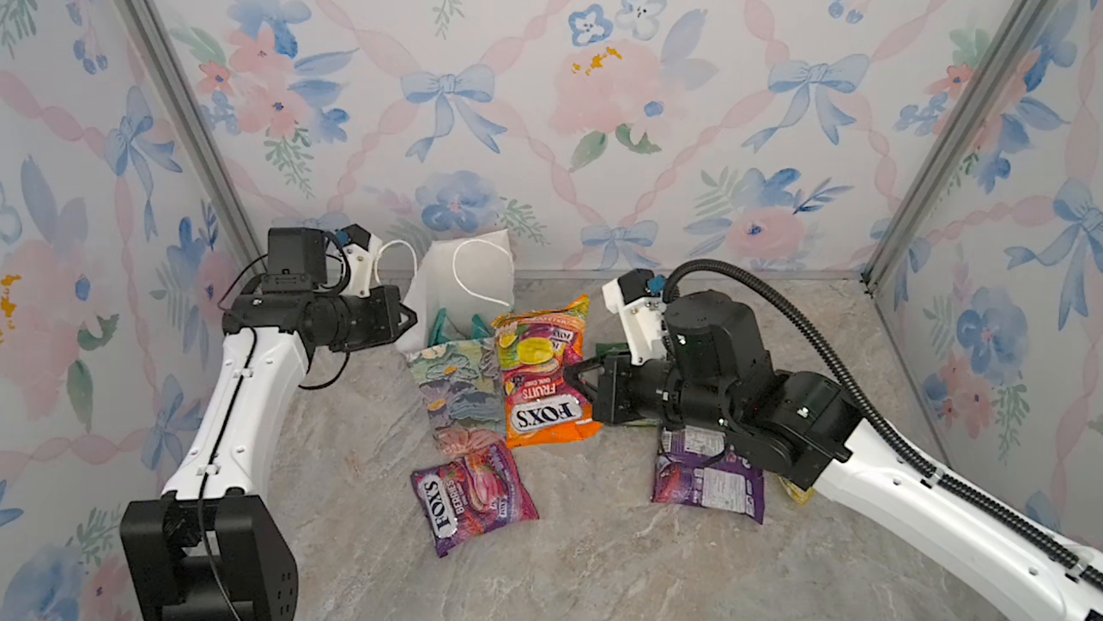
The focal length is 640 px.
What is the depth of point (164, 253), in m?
0.964
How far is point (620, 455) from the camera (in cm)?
99.4
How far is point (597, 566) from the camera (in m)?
0.884
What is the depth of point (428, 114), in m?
1.014
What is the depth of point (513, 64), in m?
0.961
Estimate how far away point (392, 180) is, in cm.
111.3
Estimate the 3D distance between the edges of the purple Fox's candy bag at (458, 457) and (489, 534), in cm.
12.1
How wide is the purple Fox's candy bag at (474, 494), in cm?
14.7
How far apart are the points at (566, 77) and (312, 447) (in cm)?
68.8
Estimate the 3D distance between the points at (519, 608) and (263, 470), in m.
0.468
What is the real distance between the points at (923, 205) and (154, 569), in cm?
120.4
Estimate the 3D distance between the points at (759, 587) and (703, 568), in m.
0.076
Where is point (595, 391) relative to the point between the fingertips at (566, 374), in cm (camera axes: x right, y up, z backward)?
2.8, -1.7, 2.5
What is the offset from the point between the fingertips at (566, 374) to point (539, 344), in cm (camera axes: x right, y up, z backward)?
-3.0, 3.2, -1.7
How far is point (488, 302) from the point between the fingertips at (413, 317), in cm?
10.5
